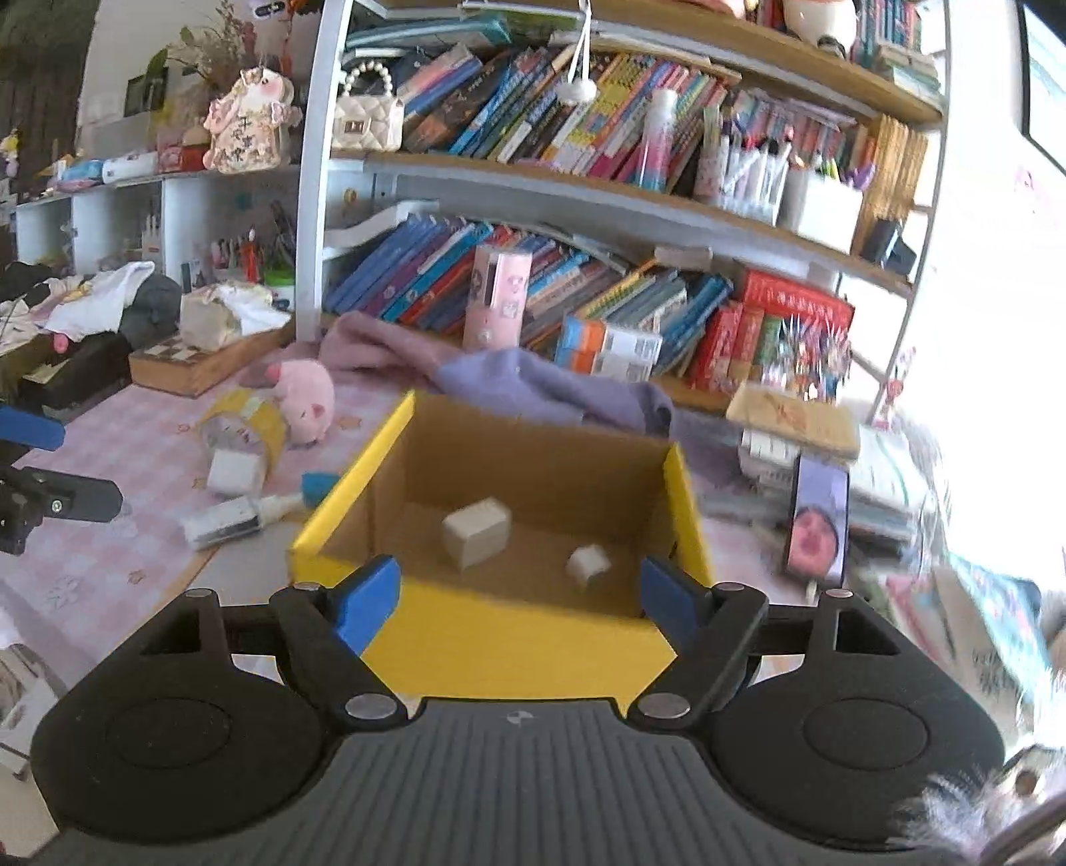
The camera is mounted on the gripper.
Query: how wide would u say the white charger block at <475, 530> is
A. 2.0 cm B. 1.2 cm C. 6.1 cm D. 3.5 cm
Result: C. 6.1 cm
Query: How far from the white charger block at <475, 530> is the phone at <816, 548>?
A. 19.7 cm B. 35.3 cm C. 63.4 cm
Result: B. 35.3 cm
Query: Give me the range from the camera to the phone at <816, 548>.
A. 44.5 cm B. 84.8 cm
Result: A. 44.5 cm
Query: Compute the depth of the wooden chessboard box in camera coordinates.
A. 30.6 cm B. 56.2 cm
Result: B. 56.2 cm
